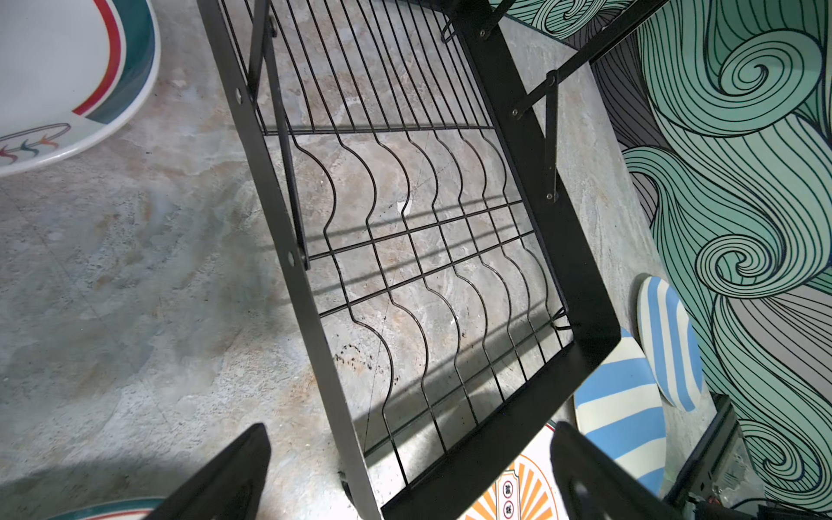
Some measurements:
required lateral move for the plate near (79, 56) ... left
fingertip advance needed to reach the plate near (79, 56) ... 6 inches
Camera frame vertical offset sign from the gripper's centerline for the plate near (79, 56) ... up
